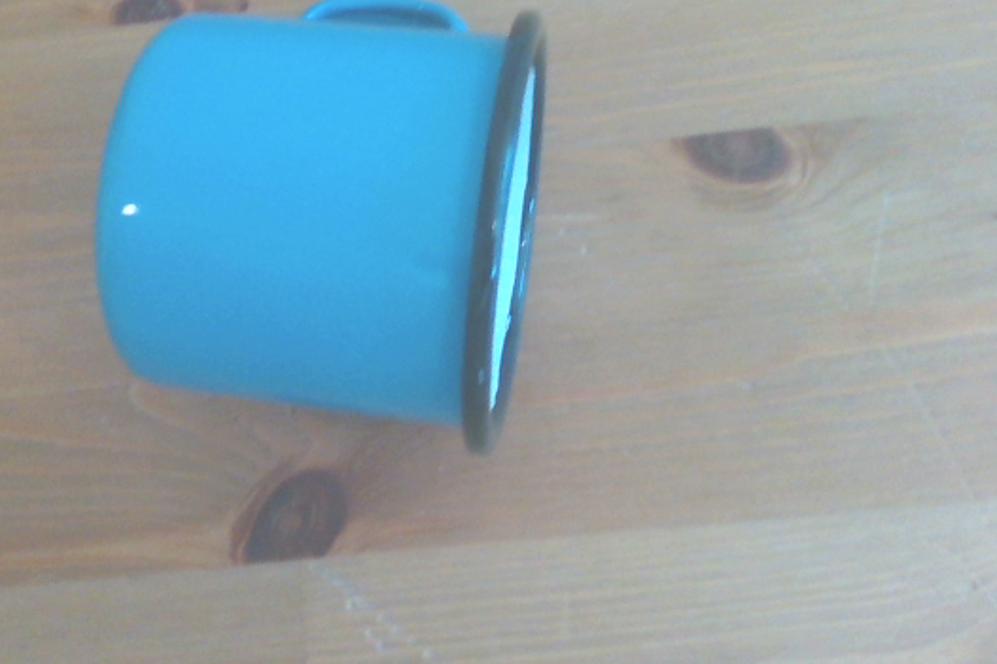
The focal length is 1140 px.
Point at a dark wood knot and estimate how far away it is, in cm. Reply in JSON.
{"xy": [303, 517], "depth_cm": 28.3}
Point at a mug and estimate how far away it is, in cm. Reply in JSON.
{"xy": [318, 180], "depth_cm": 21.1}
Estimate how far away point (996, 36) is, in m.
0.28
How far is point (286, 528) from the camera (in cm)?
28.3
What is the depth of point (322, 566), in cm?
28.0
